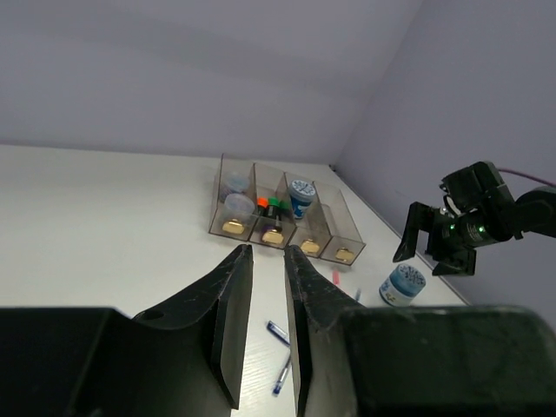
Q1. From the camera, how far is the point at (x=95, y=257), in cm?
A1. about 50.6 cm

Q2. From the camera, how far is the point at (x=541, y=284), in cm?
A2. about 72.9 cm

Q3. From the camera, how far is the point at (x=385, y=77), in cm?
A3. about 100.3 cm

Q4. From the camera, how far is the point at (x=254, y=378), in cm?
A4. about 45.6 cm

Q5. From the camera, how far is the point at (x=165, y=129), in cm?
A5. about 77.3 cm

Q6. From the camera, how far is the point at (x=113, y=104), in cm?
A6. about 68.1 cm

